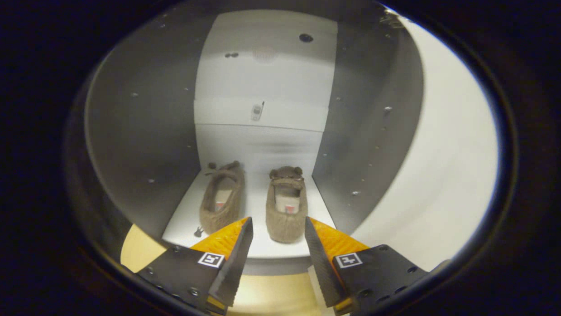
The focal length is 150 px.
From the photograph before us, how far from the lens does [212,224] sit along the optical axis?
0.18m

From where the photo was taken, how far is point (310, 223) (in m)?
0.13

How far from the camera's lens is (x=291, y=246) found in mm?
220

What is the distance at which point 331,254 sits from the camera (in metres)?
0.07

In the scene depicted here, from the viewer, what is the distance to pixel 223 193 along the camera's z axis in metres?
0.28

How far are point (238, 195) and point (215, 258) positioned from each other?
200 mm

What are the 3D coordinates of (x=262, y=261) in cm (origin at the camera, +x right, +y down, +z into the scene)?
(-3.2, 19.5, 18.6)

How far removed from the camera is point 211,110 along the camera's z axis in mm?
325

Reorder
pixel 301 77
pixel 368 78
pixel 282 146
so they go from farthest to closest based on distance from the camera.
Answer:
pixel 282 146
pixel 301 77
pixel 368 78

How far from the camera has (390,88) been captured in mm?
139

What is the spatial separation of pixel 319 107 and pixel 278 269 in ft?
1.35

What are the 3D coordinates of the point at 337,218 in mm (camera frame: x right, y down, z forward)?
(117, 143, 267)

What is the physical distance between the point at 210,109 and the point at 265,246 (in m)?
0.36

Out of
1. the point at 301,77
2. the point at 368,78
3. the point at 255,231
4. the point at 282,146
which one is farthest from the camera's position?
the point at 282,146

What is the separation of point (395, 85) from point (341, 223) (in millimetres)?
285

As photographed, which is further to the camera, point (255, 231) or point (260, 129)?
point (260, 129)

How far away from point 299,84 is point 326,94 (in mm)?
76

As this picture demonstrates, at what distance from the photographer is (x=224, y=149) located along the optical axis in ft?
1.27

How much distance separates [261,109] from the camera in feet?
1.13

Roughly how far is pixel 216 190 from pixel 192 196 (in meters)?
0.09

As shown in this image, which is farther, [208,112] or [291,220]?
[208,112]

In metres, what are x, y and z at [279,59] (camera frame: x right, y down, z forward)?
(-0.006, -0.271, 0.280)

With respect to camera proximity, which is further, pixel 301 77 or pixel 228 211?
pixel 301 77
